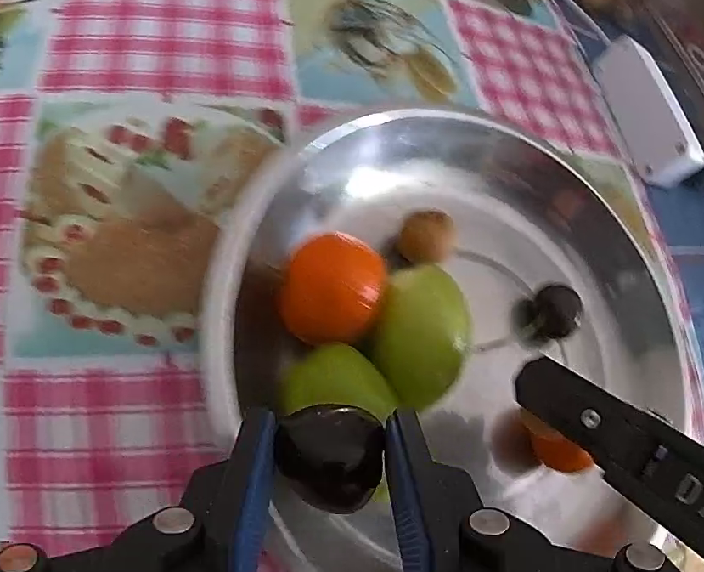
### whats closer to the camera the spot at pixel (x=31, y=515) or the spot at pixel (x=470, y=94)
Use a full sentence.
Between the spot at pixel (x=31, y=515) and the spot at pixel (x=470, y=94), the one closer to the camera is the spot at pixel (x=31, y=515).

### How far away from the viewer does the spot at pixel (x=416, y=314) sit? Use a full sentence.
The range from the camera to the spot at pixel (x=416, y=314) is 0.180 m.

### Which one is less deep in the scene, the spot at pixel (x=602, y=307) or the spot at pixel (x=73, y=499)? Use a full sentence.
Of the spot at pixel (x=602, y=307) and the spot at pixel (x=73, y=499), the lower depth value goes to the spot at pixel (x=73, y=499).

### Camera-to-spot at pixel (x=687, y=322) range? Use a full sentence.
The scene depth at the spot at pixel (x=687, y=322) is 0.297 m.

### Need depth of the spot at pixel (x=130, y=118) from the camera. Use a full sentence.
The spot at pixel (x=130, y=118) has a depth from the camera of 0.205 m.

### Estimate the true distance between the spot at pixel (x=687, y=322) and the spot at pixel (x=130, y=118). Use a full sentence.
The real-world distance between the spot at pixel (x=687, y=322) and the spot at pixel (x=130, y=118) is approximately 0.348 m.

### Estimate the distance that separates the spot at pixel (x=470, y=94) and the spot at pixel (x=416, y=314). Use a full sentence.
The distance separating the spot at pixel (x=470, y=94) and the spot at pixel (x=416, y=314) is roughly 0.178 m.

